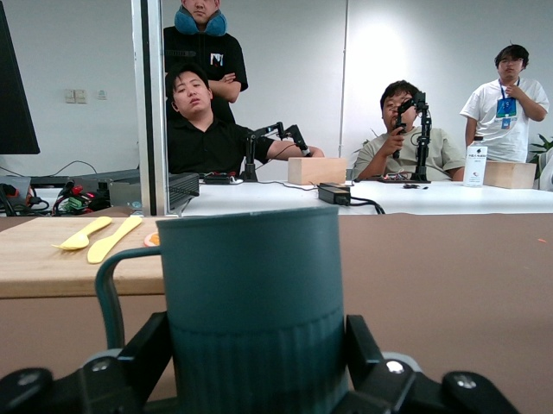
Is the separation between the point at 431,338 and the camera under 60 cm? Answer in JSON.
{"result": true}
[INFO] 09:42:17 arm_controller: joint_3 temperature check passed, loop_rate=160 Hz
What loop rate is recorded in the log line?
The recorded loop rate is 160 Hz.
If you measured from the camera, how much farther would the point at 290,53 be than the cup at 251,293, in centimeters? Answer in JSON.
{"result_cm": 254.0}
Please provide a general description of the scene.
A dark green mug stands in the foreground between the black jaws of a gripper, with yellow utensils on a wooden board to its left. Behind it, several people sit or stand around a white table that holds black robotic arms, wooden blocks and a bottle. The room has plain, light-coloured walls.
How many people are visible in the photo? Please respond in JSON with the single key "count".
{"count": 4}
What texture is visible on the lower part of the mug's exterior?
Vertical ribs or grooves
